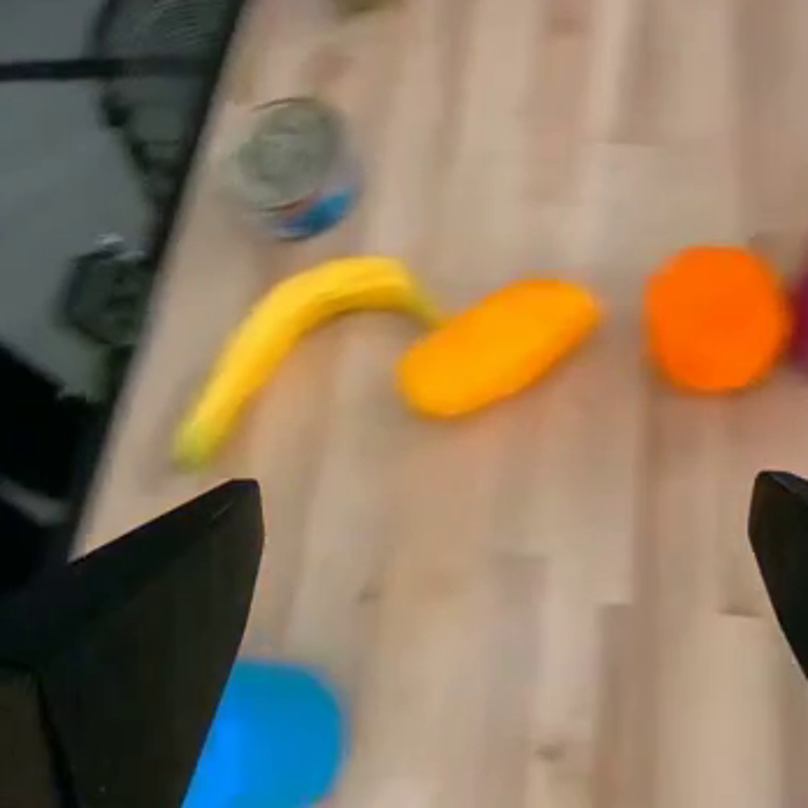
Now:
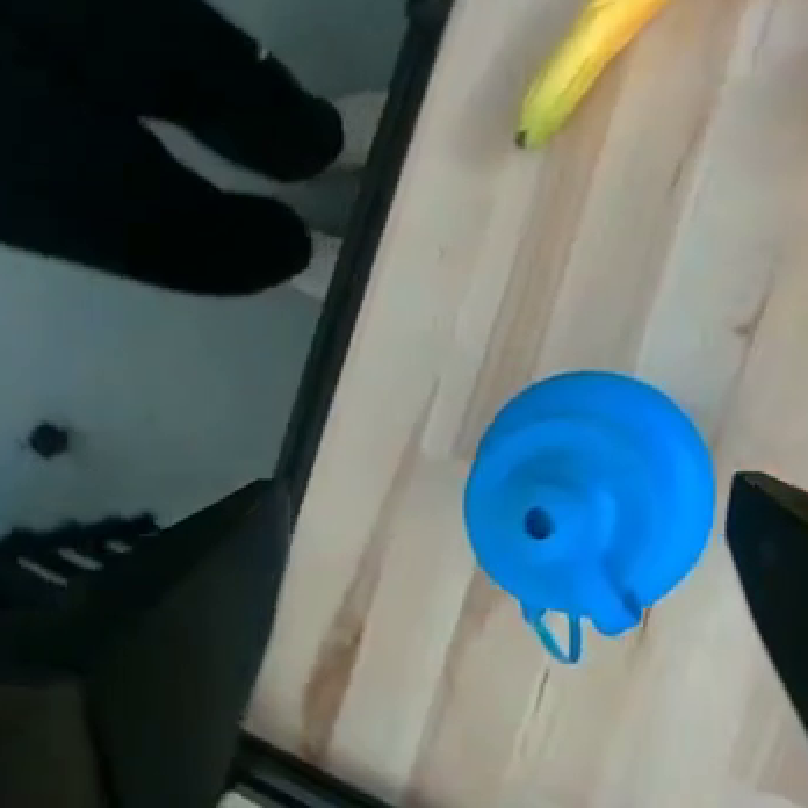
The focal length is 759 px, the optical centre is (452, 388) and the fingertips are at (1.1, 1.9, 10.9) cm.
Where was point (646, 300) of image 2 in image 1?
[292, 583]
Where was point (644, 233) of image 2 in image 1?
[285, 527]
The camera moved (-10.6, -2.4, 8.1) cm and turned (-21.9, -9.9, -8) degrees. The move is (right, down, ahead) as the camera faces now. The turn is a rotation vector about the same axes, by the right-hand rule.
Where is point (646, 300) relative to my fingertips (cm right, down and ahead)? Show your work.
Same point in image 1: (292, 583)
Lens distortion: small
Without the rotation = (292, 583) rotated by (21.9, 9.9, 8) degrees = (424, 273)
Shift in x = 424 - 646 = -222 px
Pixels from centre = 424 - 452 = -28 px
Depth = (focal length * move right - pixels from centre * move ahead) / shift = (759 * (-10.6) - (-28) * 8.1) / (-222) = (-8045.4 - (-226.8)) / (-222) = -7818.6 / (-222) = 35.2 cm
Right of the camera = (x - centre x) * depth / focal length = (646 - 452) * 35.2 / 759 = 9.0 cm
Down from the camera = (y - centre y) * depth / focal length = (300 - 388) * 35.2 / 759 = -4.1 cm
From the fingertips = (right, down, depth) - fingertips = (9.0, -4.1, 35.2) - (1.1, 1.9, 10.9) = (7.9, -6.0, 24.3) cm
If I closed now, would that point be between the fingertips? no
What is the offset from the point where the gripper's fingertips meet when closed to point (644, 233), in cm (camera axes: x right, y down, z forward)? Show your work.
Same point in image 1: (285, 527)
Lens distortion: small
Without the rotation = (285, 527) rotated by (21.9, 9.9, 8) degrees = (422, 218)
Shift in x = 422 - 644 = -222 px
Pixels from centre = 422 - 452 = -30 px
Depth = (focal length * move right - pixels from centre * move ahead) / shift = (759 * (-10.6) - (-30) * 8.1) / (-222) = (-8045.4 - (-243)) / (-222) = -7802.4 / (-222) = 35.1 cm
Right of the camera = (x - centre x) * depth / focal length = (644 - 452) * 35.1 / 759 = 8.9 cm
Down from the camera = (y - centre y) * depth / focal length = (233 - 388) * 35.1 / 759 = -7.2 cm
From the fingertips = (right, down, depth) - fingertips = (8.9, -7.2, 35.1) - (1.1, 1.9, 10.9) = (7.8, -9.1, 24.2) cm
If I closed now, would that point be between the fingertips? no
